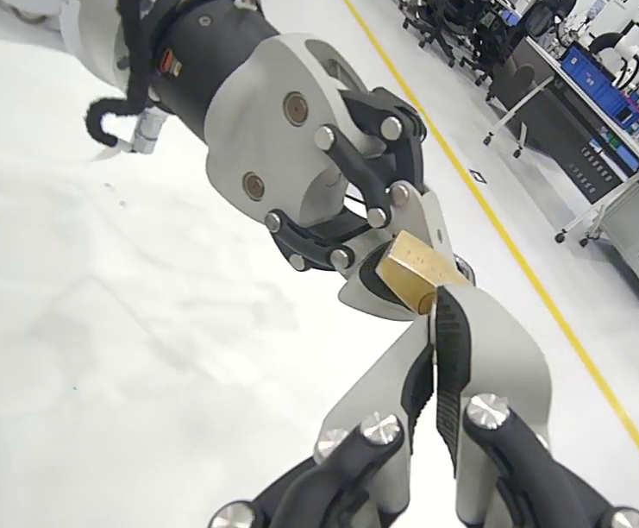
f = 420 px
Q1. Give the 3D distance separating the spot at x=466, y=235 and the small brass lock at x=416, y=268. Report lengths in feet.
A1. About 7.0 ft apart.

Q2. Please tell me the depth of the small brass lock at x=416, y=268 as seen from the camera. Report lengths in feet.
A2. I'd estimate 0.5 ft.

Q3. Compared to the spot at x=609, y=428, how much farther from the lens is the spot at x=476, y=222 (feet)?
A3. by 2.7 ft

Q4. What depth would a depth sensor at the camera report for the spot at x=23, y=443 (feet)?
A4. The spot at x=23, y=443 sits about 0.8 ft away.

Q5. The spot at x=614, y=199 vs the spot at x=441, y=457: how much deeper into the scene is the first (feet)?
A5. That's about 7.0 ft.

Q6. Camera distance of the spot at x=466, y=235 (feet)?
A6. I'd say 7.0 ft.

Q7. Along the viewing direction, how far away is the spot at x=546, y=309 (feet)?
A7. Somewhere near 6.4 ft.

